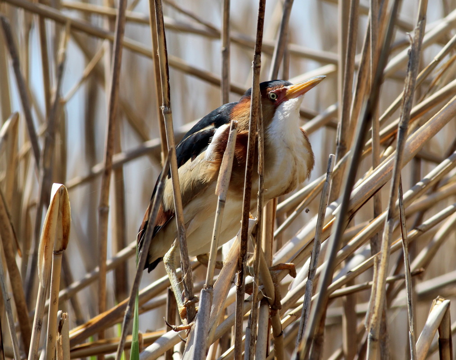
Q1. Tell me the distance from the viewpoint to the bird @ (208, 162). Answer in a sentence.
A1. From the viewpoint of this photo, the bird @ (208, 162) is 82.5 cm away.

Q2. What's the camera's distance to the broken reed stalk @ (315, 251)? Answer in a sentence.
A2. Seen from the camera, the broken reed stalk @ (315, 251) lies at a depth of 65.6 cm.

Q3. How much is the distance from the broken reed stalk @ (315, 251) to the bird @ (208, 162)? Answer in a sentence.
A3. distance from the broken reed stalk @ (315, 251) to the bird @ (208, 162) is roughly 21.4 cm

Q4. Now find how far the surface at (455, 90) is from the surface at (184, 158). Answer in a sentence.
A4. The distance of the surface at (184, 158) from the surface at (455, 90) is about 32.4 cm.

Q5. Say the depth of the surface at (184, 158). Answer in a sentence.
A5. The camera sees the surface at (184, 158) at a depth of 87.3 cm.

